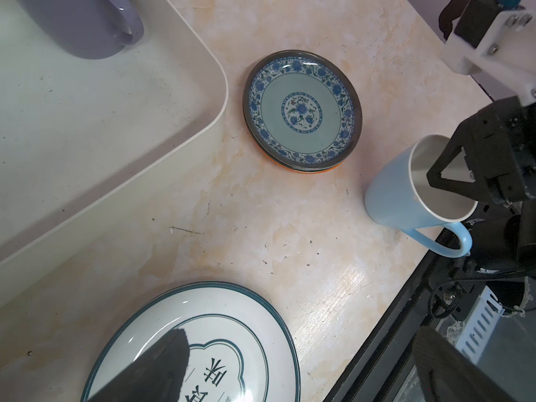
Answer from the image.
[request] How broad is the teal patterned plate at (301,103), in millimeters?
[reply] Something like 151 millimeters.
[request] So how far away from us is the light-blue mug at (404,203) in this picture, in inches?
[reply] Maybe 9.5 inches.
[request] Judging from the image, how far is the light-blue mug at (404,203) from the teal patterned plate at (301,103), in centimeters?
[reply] The distance is about 17.5 centimeters.
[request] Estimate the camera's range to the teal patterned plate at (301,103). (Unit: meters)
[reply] Roughly 0.313 meters.
